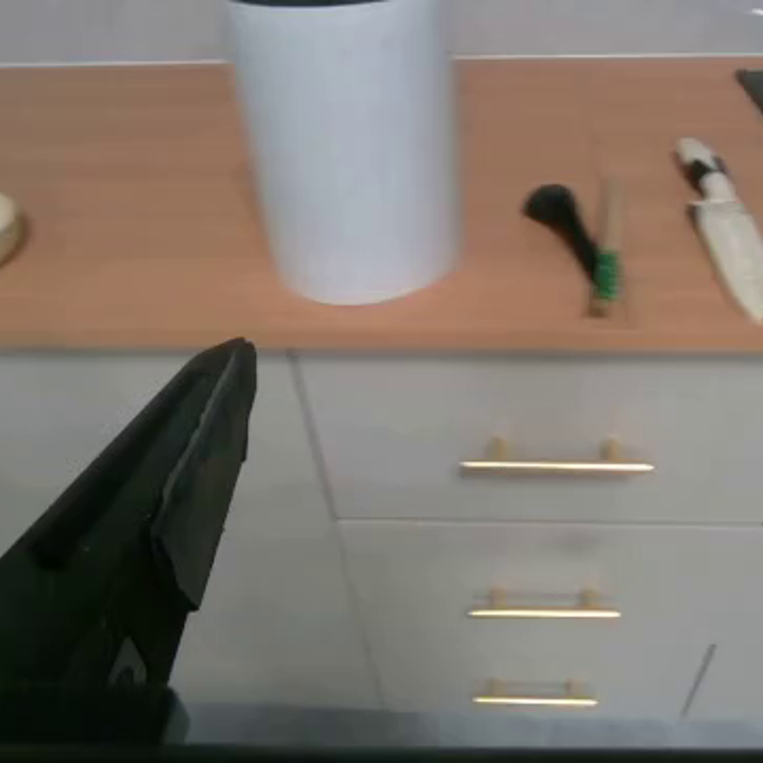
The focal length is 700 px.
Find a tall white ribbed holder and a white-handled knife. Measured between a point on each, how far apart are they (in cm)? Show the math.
Tall white ribbed holder: at (342, 64), depth: about 37.1 cm
White-handled knife: at (749, 268), depth: about 47.8 cm
Difference across the image: about 27.7 cm
Depth difference = 47.8 - 37.1 = 10.7 cm
Straight-line distance = sqrt(difference across the image^2 + depth difference^2) = sqrt(27.7^2 + 10.7^2) = 29.7 cm
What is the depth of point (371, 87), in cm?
38.4
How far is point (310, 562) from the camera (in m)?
0.666
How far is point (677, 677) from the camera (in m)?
0.806
